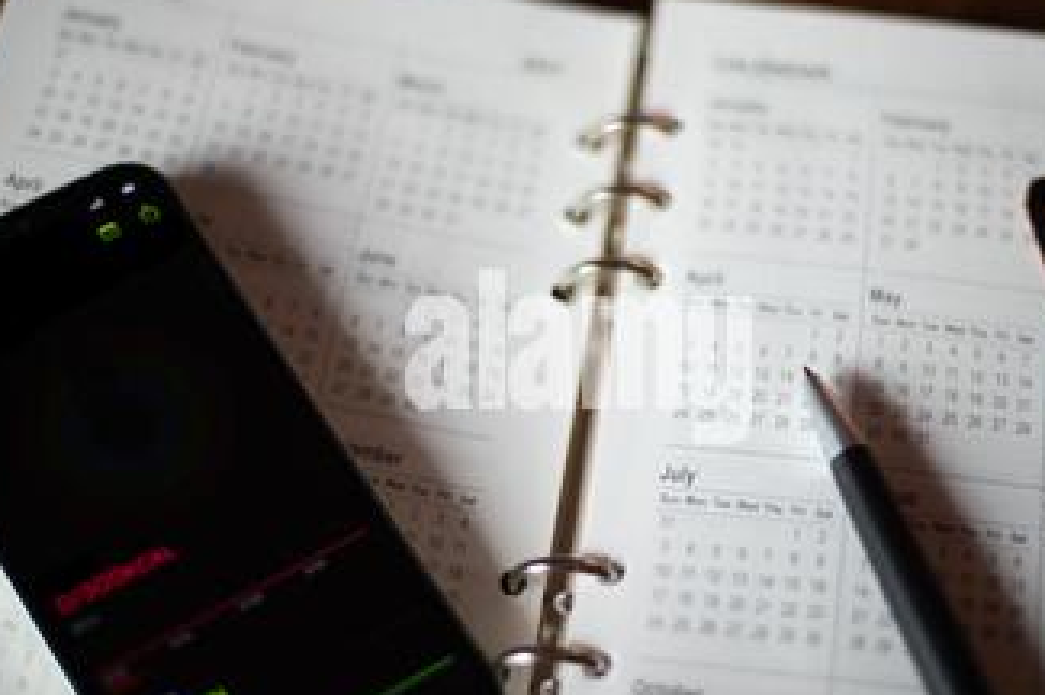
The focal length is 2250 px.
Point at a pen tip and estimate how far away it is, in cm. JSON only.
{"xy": [831, 416], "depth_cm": 49.5}
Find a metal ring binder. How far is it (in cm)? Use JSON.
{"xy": [573, 564], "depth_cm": 49.0}
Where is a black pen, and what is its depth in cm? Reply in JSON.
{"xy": [927, 622], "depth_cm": 47.1}
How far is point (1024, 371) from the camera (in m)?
0.510
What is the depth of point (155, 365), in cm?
49.8
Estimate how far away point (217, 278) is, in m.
0.510
